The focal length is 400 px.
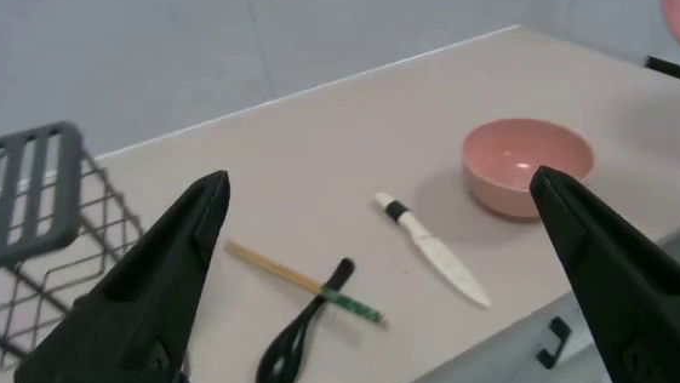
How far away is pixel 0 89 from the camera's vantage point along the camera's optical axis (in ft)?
1.890

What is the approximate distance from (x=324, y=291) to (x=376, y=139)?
32.9 centimetres

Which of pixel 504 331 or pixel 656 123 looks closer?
pixel 504 331

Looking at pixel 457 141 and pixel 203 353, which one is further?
pixel 457 141

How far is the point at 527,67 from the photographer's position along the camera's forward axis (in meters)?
0.780

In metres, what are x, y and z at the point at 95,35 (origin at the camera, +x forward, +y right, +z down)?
(0.590, -0.353, -0.225)

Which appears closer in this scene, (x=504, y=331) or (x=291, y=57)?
(x=504, y=331)

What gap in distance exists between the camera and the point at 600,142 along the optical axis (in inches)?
22.18

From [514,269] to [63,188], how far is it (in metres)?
0.407

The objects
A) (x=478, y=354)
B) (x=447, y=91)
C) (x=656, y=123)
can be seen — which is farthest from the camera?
(x=447, y=91)

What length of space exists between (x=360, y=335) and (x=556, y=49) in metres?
0.761

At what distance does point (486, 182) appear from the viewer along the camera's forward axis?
423 mm

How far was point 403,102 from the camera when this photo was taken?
73.7cm

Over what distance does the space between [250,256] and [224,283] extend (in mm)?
42

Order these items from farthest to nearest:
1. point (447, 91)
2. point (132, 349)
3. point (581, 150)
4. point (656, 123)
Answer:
point (447, 91)
point (656, 123)
point (581, 150)
point (132, 349)

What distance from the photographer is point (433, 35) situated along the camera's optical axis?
84.7 centimetres

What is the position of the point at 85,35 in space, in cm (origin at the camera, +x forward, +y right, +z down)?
(58.5, -36.4, -22.3)

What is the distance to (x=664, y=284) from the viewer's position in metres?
0.081

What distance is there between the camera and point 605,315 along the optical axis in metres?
0.090

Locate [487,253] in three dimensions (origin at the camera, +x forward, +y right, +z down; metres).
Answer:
(0.429, 0.164, 0.069)

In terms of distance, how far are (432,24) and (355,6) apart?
0.188m

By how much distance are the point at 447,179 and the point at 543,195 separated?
1.417ft

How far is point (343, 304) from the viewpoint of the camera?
0.376m
